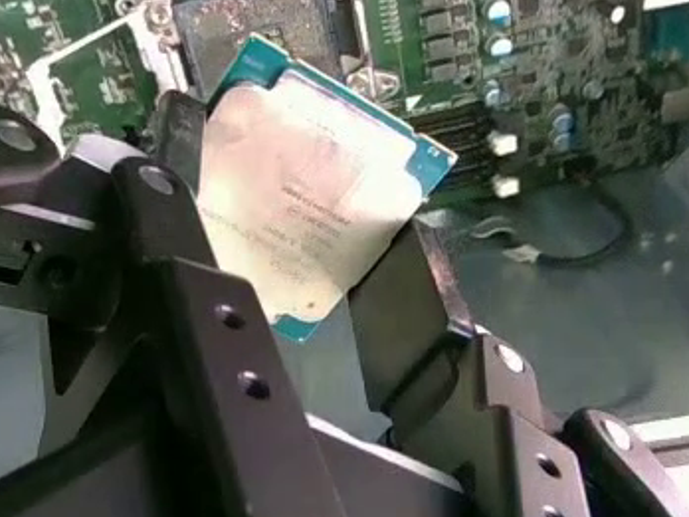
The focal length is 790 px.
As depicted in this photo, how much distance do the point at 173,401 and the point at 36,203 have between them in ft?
0.125

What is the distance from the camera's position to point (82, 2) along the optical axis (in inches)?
11.59

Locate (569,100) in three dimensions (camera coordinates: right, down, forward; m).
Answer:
(0.092, -0.066, 0.339)

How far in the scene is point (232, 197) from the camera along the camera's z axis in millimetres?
144

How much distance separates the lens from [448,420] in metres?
0.115

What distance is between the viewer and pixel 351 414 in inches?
10.57

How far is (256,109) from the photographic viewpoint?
0.445ft

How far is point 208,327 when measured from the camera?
8.2 cm

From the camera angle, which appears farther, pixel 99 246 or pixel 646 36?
pixel 646 36

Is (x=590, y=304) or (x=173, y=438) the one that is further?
(x=590, y=304)

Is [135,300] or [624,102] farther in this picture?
[624,102]

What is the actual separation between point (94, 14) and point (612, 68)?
209 millimetres

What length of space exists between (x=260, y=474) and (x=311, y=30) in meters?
0.263

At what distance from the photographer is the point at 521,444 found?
0.098m

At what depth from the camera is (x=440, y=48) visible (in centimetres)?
31.6

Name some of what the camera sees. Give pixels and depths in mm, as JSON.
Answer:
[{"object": "cpu", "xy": [307, 203], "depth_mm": 146}]

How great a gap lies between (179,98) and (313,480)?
0.282 feet

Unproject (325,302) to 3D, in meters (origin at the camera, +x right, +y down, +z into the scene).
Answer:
(-0.004, 0.009, 0.160)
